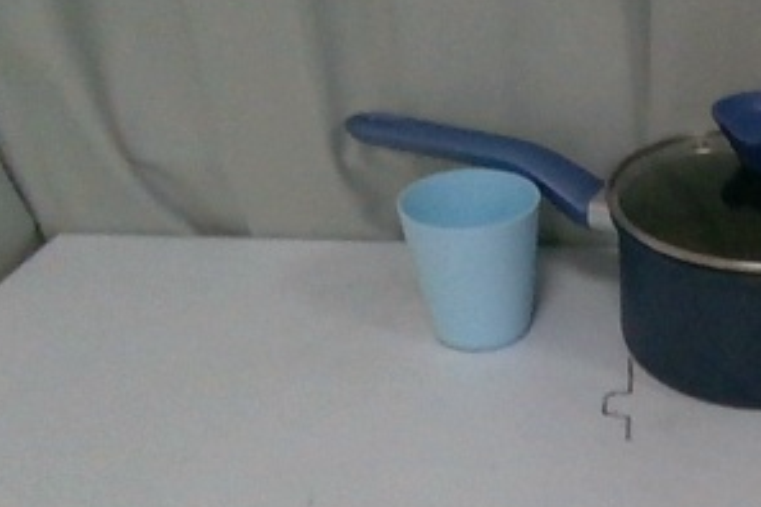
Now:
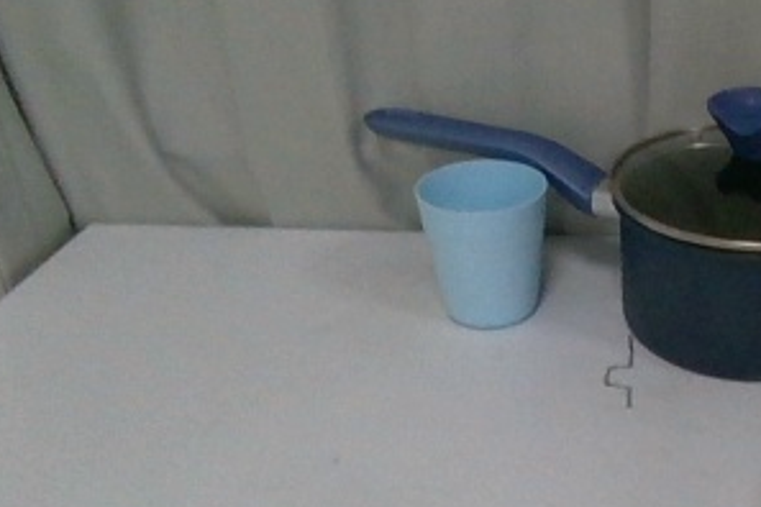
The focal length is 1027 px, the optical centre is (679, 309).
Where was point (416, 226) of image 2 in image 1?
[401, 239]
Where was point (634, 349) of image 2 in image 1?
[633, 373]
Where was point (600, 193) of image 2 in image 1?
[597, 205]
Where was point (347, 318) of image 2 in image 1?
[326, 339]
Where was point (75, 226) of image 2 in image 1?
[41, 237]
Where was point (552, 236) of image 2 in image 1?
[545, 248]
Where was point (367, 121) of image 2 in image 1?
[348, 127]
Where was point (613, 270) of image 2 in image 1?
[611, 285]
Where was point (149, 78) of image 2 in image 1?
[115, 80]
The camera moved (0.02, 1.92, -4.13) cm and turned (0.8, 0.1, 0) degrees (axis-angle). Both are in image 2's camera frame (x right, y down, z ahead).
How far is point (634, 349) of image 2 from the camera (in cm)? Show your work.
In image 1: (633, 373)
Lens distortion: small
Corrected for the turn = (633, 373) rotated by (-0.8, -0.1, 0) degrees = (631, 387)
Shift in y = 387 - 349 = 38 px
Pixels from centre = 387 - 309 = 78 px
Depth = (focal length * move down - pixels from centre * move ahead) / shift = (1027 * 1.92 - 78 * (-4.13)) / 38 = (1971.84 - (-322.14)) / 38 = 2293.98 / 38 = 60.4 cm
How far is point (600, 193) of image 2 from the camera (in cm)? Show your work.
In image 1: (597, 205)
Lens distortion: small
Corrected for the turn = (597, 205) rotated by (-0.8, -0.1, 0) degrees = (595, 219)
Shift in y = 219 - 193 = 26 px
Pixels from centre = 219 - 309 = -90 px
Depth = (focal length * move down - pixels from centre * move ahead) / shift = (1027 * 1.92 - (-90) * (-4.13)) / 26 = (1971.84 - 371.7) / 26 = 1600.14 / 26 = 61.5 cm
